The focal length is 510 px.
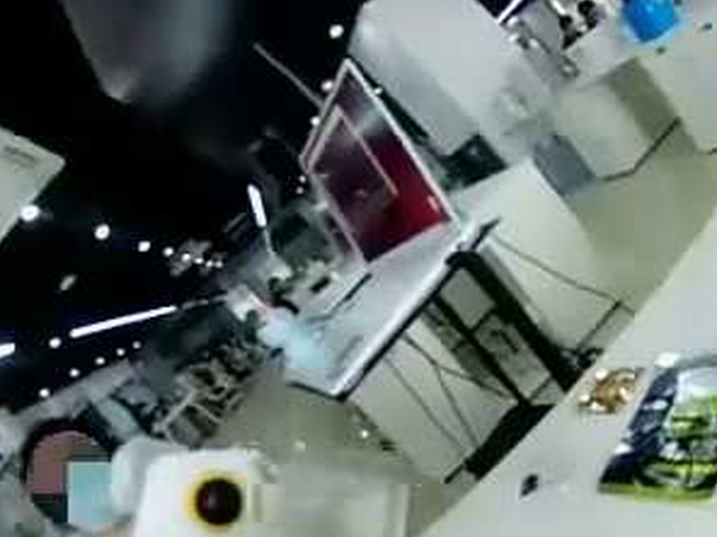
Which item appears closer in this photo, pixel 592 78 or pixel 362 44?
pixel 592 78

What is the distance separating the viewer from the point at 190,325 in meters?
4.988

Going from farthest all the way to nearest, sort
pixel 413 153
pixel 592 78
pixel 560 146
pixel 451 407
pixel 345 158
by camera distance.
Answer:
pixel 560 146, pixel 592 78, pixel 451 407, pixel 345 158, pixel 413 153

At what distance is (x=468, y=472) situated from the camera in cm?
185.5

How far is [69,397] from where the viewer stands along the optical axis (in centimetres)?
488.7

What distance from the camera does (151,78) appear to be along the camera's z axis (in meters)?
0.763

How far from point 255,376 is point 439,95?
3.322 meters

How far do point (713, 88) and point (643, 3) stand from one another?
2.114 feet

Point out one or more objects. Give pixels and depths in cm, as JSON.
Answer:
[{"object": "packet", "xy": [681, 422], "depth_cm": 33.0}]

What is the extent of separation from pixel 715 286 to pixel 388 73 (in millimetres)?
4994

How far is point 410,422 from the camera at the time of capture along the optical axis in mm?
1928

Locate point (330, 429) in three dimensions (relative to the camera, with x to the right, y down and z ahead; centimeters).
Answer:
(-19.4, 115.7, 353.3)

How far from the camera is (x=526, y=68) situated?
377.4 cm

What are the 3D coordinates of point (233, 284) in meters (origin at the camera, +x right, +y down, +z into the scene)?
(-1.238, 0.141, 4.977)

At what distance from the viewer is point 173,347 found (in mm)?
4983

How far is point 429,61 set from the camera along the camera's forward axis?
4437mm

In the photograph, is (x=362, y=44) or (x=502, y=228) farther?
(x=362, y=44)

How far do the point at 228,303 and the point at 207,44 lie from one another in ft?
15.076
